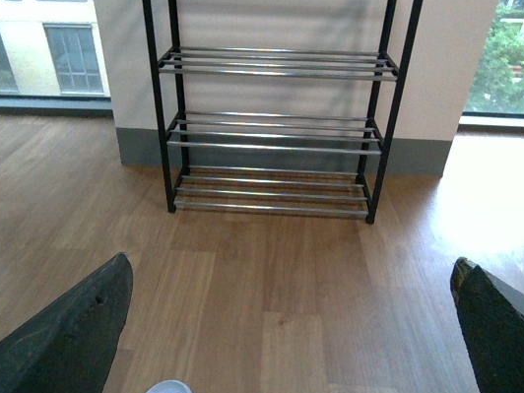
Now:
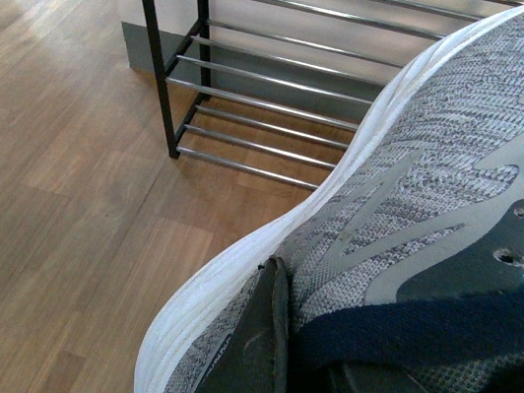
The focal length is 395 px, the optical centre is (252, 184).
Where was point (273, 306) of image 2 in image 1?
on the gripper
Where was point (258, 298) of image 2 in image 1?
on the gripper
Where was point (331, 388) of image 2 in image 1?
on the gripper
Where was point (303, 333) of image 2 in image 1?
on the gripper
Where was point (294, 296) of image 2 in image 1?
on the gripper
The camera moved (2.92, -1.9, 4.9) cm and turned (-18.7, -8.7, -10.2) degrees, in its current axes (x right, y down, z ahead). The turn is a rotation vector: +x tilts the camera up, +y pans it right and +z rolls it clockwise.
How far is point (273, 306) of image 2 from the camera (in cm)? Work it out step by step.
In image 1: it moves with the camera, so can't triangulate
Estimated depth ≈ 7.4 cm
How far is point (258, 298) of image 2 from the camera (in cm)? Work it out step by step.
In image 1: it moves with the camera, so can't triangulate
Estimated depth ≈ 7.7 cm
